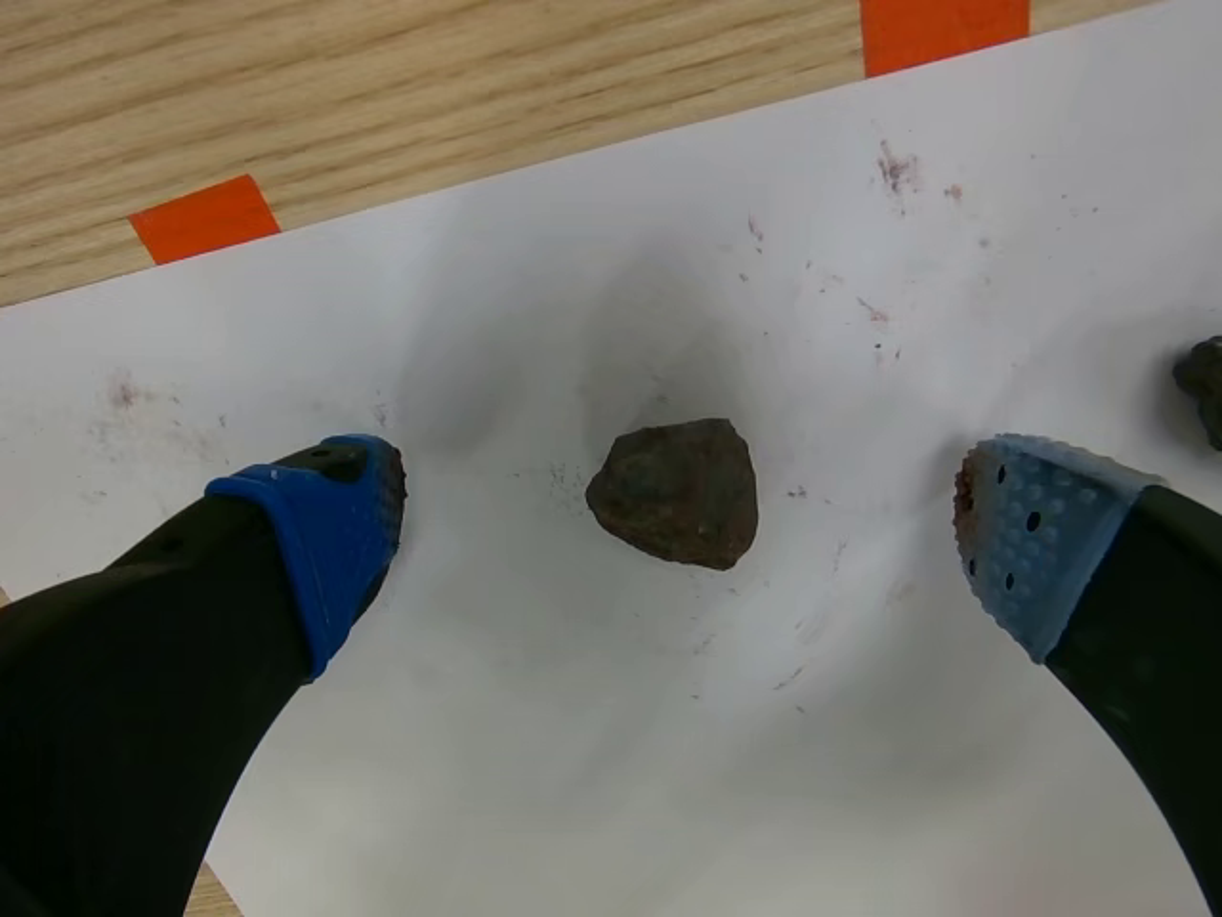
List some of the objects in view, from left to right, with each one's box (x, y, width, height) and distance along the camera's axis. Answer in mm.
1. white paper sheet: [0, 0, 1222, 917], 148 mm
2. orange tape: [130, 176, 151, 88], 105 mm
3. brown rock: [586, 418, 172, 151], 104 mm

